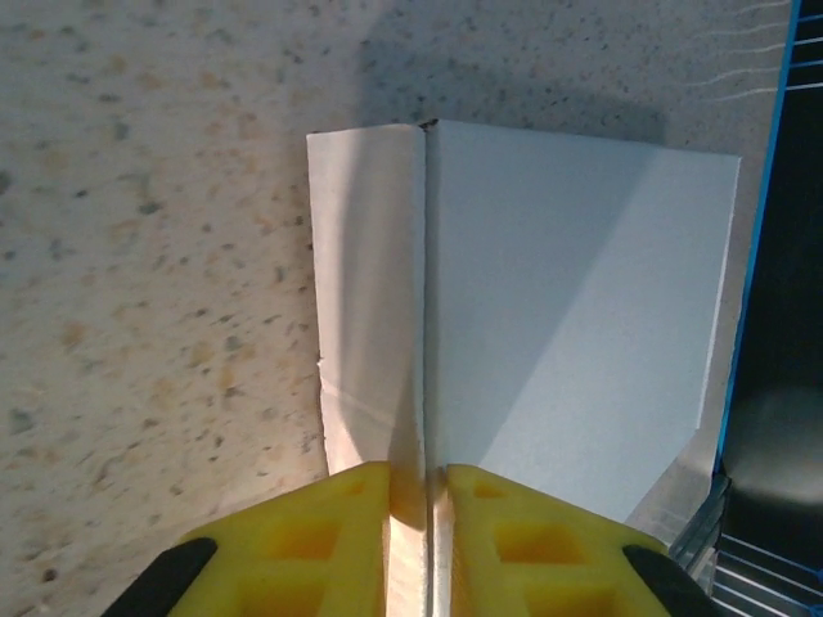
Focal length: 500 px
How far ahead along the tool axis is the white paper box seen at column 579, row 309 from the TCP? 3.8 cm
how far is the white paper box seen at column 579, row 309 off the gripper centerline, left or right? Right 3.7 cm
